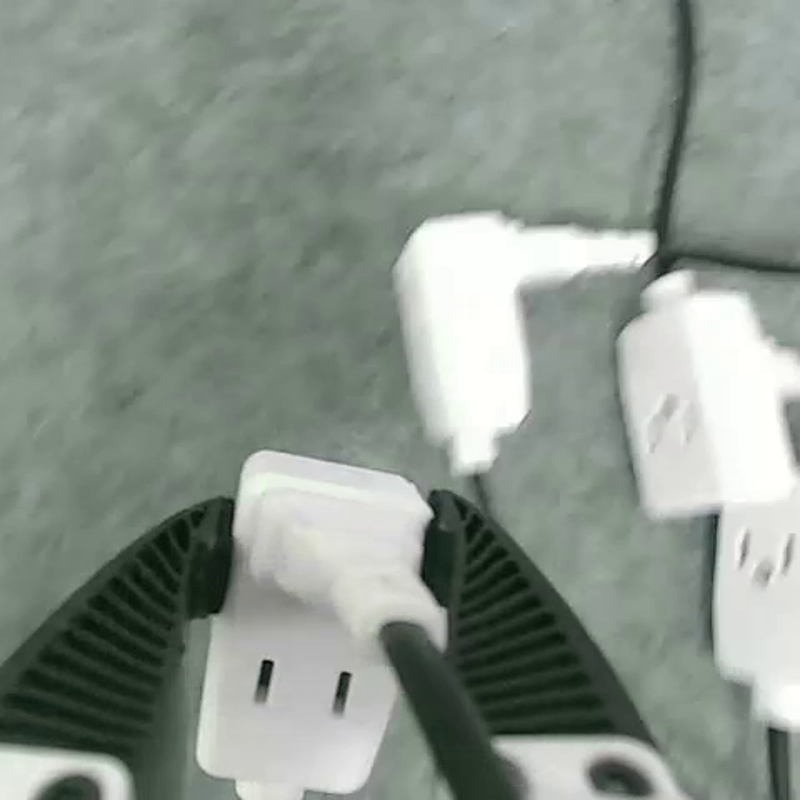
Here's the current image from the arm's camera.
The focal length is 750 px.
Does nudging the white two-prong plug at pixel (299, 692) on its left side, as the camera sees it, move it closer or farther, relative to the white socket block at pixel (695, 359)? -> closer
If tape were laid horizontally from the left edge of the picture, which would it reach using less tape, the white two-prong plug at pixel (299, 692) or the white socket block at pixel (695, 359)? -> the white two-prong plug
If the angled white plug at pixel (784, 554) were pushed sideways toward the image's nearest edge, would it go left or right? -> right
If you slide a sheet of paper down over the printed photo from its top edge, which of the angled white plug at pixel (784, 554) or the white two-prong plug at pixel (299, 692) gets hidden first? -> the angled white plug
